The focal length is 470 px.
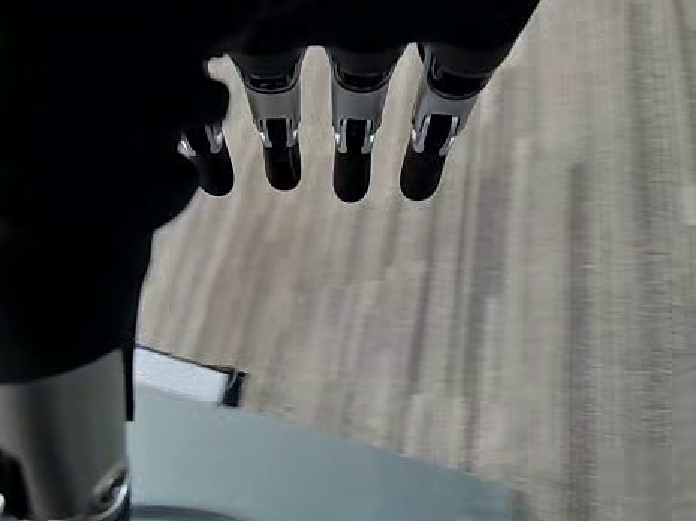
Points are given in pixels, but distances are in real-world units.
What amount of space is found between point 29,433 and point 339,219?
0.838m

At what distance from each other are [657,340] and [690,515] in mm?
156

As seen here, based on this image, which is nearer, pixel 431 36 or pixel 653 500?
pixel 431 36

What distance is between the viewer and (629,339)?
49.3cm

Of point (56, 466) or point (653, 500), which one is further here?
point (653, 500)

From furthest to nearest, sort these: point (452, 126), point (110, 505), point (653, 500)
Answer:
point (653, 500) → point (452, 126) → point (110, 505)

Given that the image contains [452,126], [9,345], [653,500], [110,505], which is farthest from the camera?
[653,500]

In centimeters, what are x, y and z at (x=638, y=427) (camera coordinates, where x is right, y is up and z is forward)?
(27.0, -15.7, 45.2)

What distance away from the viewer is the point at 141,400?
222 mm

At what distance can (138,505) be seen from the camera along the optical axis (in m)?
0.212

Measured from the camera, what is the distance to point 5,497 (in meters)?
0.068

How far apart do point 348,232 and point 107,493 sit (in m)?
0.793

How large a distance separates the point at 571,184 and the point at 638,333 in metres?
0.209

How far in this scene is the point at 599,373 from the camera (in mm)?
494

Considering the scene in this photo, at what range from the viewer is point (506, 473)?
50.1cm

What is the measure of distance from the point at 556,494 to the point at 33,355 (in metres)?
0.521

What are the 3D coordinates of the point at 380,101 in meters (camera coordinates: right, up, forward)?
(0.009, 0.047, 0.146)

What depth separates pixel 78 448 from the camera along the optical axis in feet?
0.230

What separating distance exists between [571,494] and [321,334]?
0.443 m

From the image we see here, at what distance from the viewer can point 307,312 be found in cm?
84.6

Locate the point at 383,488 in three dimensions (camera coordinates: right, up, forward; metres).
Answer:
(0.026, -0.165, 0.332)

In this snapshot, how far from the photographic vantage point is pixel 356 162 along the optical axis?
0.560 feet

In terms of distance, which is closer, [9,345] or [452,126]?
[9,345]
